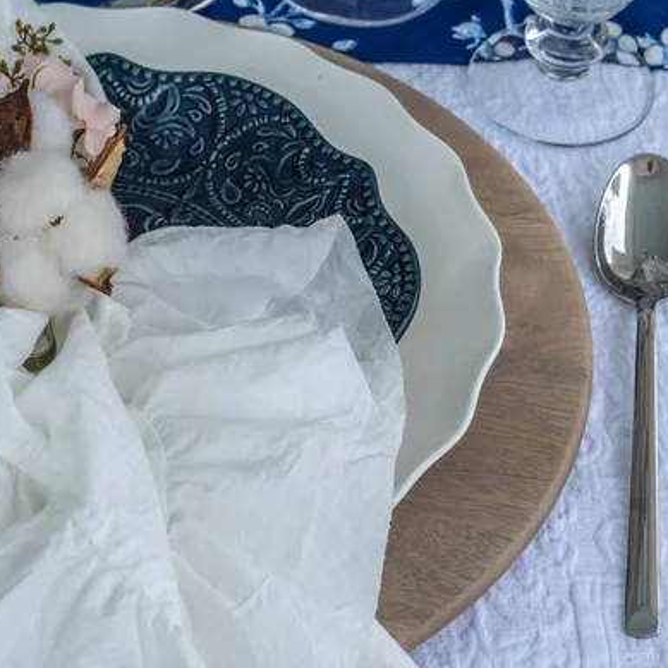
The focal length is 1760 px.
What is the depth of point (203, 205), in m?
0.764
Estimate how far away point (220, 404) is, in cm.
63.5
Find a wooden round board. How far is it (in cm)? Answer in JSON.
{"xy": [507, 416], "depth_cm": 71.1}
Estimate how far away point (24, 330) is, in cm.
62.5
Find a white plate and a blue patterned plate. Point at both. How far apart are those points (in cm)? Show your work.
White plate: pixel (404, 191), depth ≈ 76.4 cm
Blue patterned plate: pixel (248, 170), depth ≈ 77.4 cm
Gap across the image ≈ 6.9 cm
Depth gap = 77.4 - 76.4 = 1.0 cm
Straight-line distance = √(gap across the image² + depth gap²) = √(6.9² + 1.0²) = 7.0 cm
